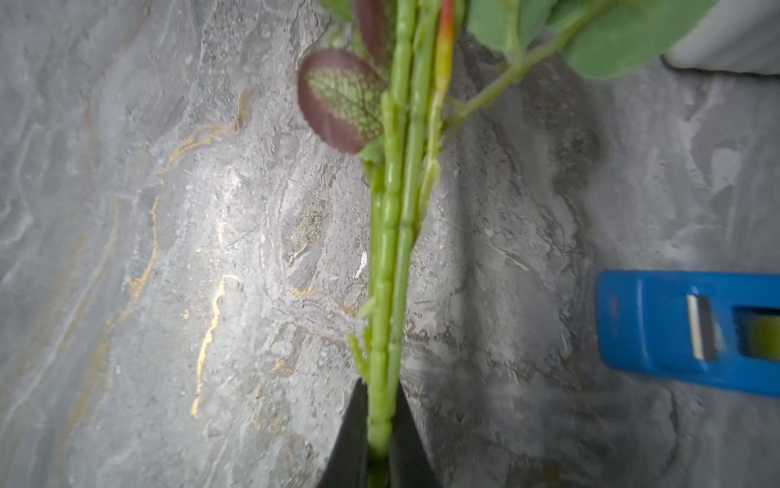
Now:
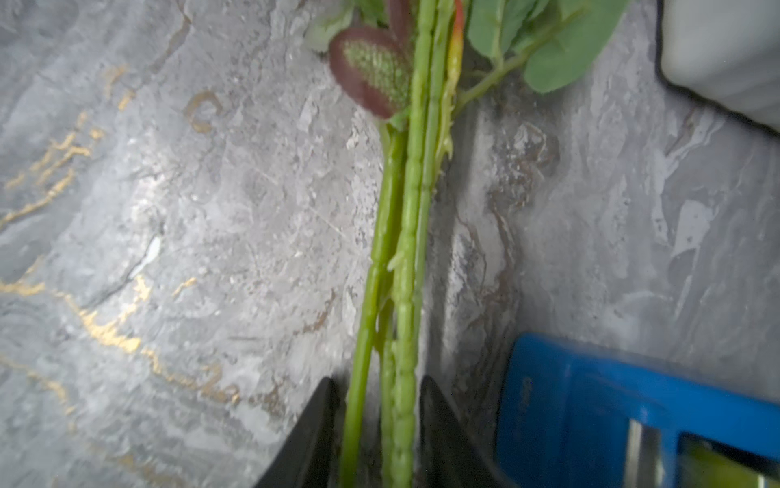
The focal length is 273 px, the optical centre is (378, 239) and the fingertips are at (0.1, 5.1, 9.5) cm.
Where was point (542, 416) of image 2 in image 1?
[628, 315]
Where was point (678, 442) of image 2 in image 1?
[734, 311]
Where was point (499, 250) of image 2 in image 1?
[570, 218]
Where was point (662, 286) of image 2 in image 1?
[709, 219]
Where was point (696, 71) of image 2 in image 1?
[697, 56]
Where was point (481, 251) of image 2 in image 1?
[557, 221]
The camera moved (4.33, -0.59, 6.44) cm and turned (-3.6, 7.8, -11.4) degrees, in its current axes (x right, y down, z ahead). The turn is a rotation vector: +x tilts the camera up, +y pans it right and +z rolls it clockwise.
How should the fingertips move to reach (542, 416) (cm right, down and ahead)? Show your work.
Same point in image 1: (628, 315)
Lens distortion: small
With the camera's turn undone = (628, 315) rotated by (3.6, -7.8, 11.4) degrees = (548, 329)
Disparity in y = 329 - 416 = -87 px
Pixels from centre = 329 - 239 = 90 px
Depth = (focal length * move down - pixels from centre * move ahead) / disparity = (273 * (-0.59) - 90 * 6.44) / (-87) = (-161.07 - 579.6) / (-87) = -740.67 / (-87) = 8.5 cm
Right of the camera ≈ 5.2 cm
Down from the camera ≈ 5.2 cm
Offset = (right, down, depth) - fingertips = (5.2, 5.2, 8.5) - (0.1, 5.1, 9.5) = (5.1, 0.1, -1.0) cm
Between the fingers? no
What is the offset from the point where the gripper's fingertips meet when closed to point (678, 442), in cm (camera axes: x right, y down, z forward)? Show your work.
Same point in image 1: (734, 311)
Lens distortion: small
With the camera's turn undone = (734, 311) rotated by (3.6, -7.8, 11.4) degrees = (628, 339)
Disparity in y = 339 - 442 = -103 px
Pixels from centre = 339 - 239 = 100 px
Depth = (focal length * move down - pixels from centre * move ahead) / disparity = (273 * (-0.59) - 100 * 6.44) / (-103) = (-161.07 - 644) / (-103) = -805.07 / (-103) = 7.8 cm
Right of the camera ≈ 8.6 cm
Down from the camera ≈ 5.4 cm
Offset = (right, down, depth) - fingertips = (8.6, 5.4, 7.8) - (0.1, 5.1, 9.5) = (8.5, 0.3, -1.7) cm
Between the fingers? no
